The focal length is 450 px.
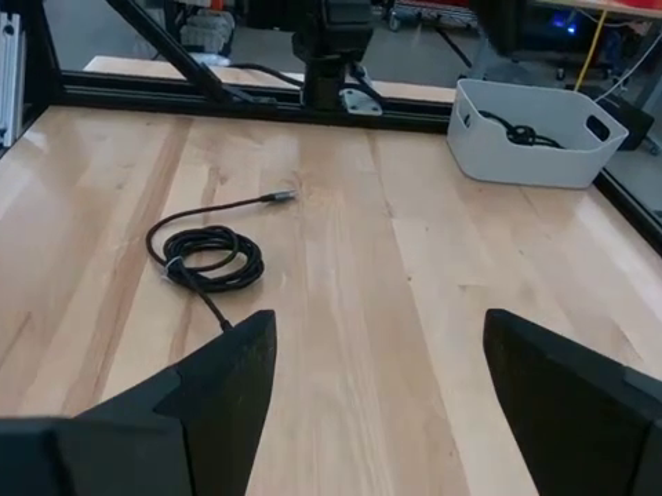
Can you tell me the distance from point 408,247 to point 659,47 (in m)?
3.274

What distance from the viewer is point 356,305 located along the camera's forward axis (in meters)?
0.373

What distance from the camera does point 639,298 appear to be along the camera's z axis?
42.1cm

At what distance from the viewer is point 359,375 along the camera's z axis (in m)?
0.323

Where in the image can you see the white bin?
(535, 131)

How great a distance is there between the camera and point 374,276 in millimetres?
401

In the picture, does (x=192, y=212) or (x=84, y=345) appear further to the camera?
(x=192, y=212)

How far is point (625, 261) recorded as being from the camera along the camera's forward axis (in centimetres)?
46.3

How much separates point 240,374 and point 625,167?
2865mm

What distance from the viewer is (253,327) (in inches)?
3.65

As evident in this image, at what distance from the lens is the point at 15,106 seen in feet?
1.651

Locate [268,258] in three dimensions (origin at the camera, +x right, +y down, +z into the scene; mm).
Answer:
(-57, 9, 403)

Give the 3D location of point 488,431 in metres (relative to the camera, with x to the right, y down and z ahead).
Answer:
(0.108, 0.125, 0.300)

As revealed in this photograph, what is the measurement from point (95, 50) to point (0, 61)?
246.9 cm

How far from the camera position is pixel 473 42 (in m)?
3.677

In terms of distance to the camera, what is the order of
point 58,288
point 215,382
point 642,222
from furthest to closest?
point 642,222, point 58,288, point 215,382

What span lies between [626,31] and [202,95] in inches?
153.15
